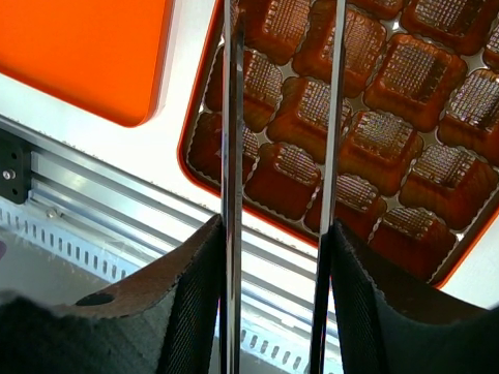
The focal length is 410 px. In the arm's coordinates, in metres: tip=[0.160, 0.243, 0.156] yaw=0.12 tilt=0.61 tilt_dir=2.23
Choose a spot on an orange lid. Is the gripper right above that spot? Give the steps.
Orange lid: pixel (67, 5)
Going straight down, the gripper lands at: (344, 139)
Gap right in the picture ~ -0.222 m
Gap up in the picture ~ 0.081 m
Picture right, in the arm's axes = (cos(yaw), sin(yaw)) = (cos(0.12), sin(0.12)) = (0.993, 0.120)
Picture up, in the arm's axes = (-sin(yaw), cos(yaw)) = (-0.120, 0.993)
Move = gap right * picture right + gap up * picture up = -0.222 * (0.993, 0.120) + 0.081 * (-0.120, 0.993) = (-0.230, 0.054) m
Target = tip + move = (0.160, 0.243) + (-0.230, 0.054) = (-0.070, 0.297) m
Distance to move = sqrt((-0.230)**2 + 0.054**2) = 0.236 m
Lined up (within 0.02 m)? 0.236 >= 0.02, so no
